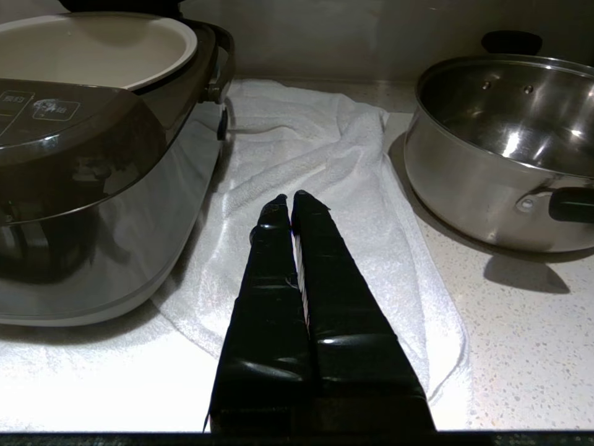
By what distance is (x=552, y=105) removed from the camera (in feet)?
1.601

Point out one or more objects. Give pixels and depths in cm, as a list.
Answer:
- cooker [20, 186]: 19.5 cm

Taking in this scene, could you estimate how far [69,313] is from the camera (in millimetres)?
263

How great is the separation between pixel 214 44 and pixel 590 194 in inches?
13.20

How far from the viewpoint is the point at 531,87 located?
49.2 cm

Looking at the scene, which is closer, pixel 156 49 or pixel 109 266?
pixel 109 266

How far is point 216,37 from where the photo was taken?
0.395 m

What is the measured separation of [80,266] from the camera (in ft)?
0.787

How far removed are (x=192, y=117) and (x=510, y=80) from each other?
395 mm

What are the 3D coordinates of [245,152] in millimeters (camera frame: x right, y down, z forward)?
(-66, -90, 503)

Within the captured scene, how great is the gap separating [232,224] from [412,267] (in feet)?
0.602

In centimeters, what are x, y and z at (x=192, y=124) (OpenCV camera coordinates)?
(-8.5, -7.9, 31.4)

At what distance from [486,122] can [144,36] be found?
1.366 ft

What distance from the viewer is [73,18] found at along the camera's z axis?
42.1 cm

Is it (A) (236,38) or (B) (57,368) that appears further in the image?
(A) (236,38)

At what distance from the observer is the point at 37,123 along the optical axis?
203 mm

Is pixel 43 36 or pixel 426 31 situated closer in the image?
pixel 43 36

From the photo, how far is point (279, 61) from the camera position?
62.3 cm
